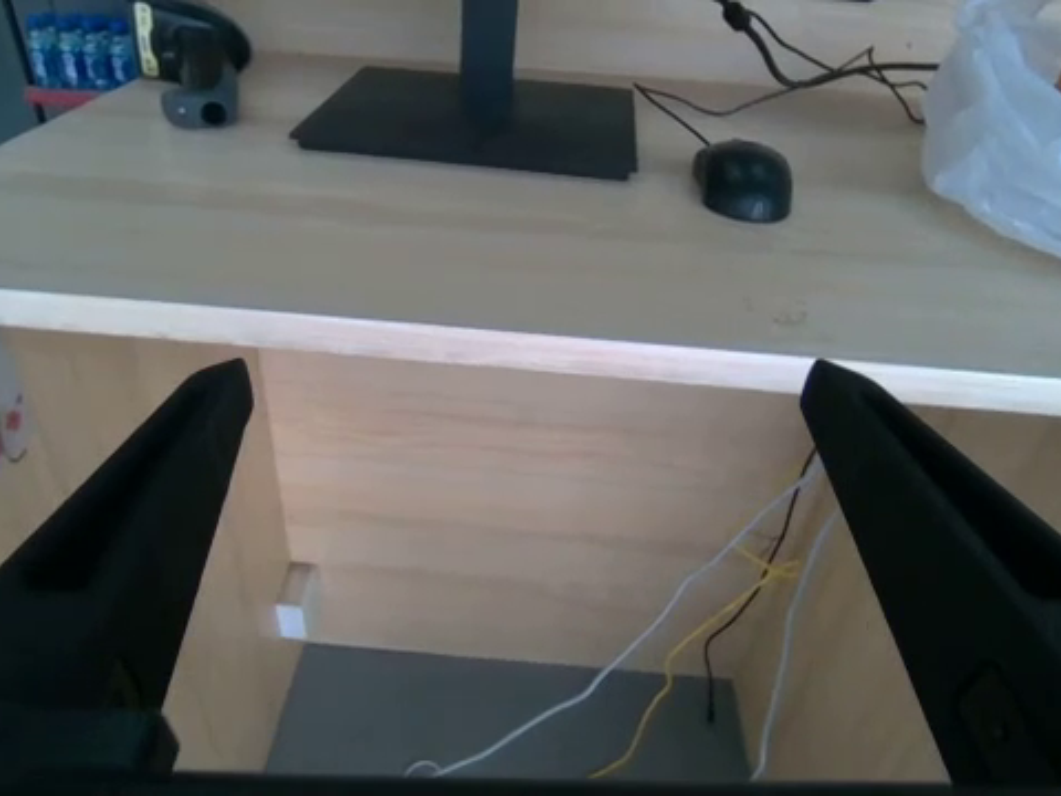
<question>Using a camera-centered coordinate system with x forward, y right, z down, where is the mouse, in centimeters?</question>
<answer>40.7, 15.0, -14.0</answer>
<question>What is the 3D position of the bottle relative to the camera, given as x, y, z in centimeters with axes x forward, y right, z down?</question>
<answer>151.0, -87.5, -79.3</answer>
